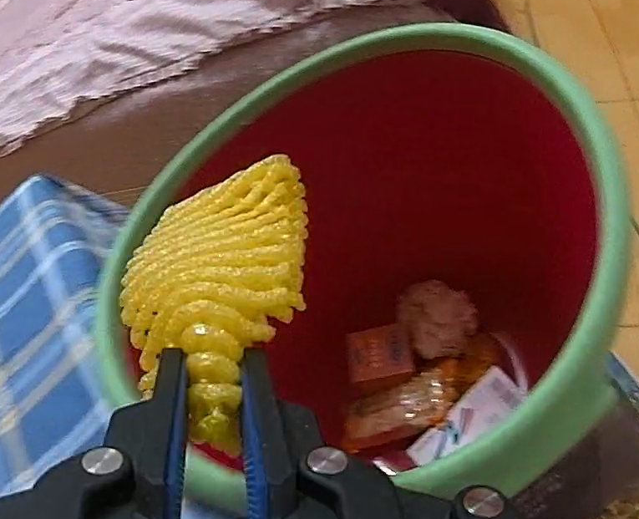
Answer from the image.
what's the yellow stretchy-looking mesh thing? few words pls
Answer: Foam fruit net
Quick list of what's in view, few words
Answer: Gripper, foam net, bin with trash, plaid cloth, pink cloth, floor tiles
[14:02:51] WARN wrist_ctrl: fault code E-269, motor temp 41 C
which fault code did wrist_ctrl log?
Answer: The wrist_ctrl fault code was E-269.
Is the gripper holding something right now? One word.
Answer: Yes
how far apart the surface at [456, 228] and the red bucket at [617, 239]
Measure in inches.
Answer: 8.2in
